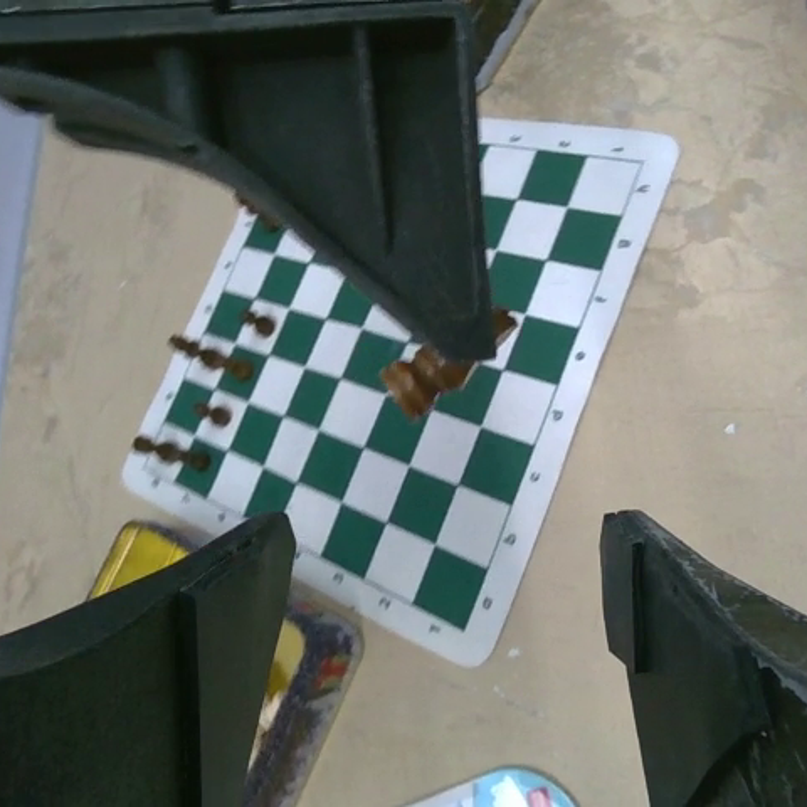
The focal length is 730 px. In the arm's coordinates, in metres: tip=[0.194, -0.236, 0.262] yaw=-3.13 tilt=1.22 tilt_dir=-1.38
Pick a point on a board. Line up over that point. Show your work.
Board: pixel (416, 496)
Spot straight below the gripper: (696, 615)
Offset right in the picture ≈ -0.158 m
Offset up in the picture ≈ 0.075 m
Picture right, in the arm's axes = (cos(yaw), sin(yaw)) = (cos(-3.13), sin(-3.13)) = (-1.000, -0.012)
Picture up, in the arm's axes = (-sin(yaw), cos(yaw)) = (0.012, -1.000)
Move = offset right * picture right + offset up * picture up = -0.158 * (-1.000, -0.012) + 0.075 * (0.012, -1.000) = (0.159, -0.073) m
New position = tip + move = (0.194, -0.236) + (0.159, -0.073) = (0.353, -0.309) m
Distance to move = sqrt(0.159^2 + (-0.073)^2) = 0.175 m
Already lined up (within 0.02 m)? 0.175 >= 0.02, so no
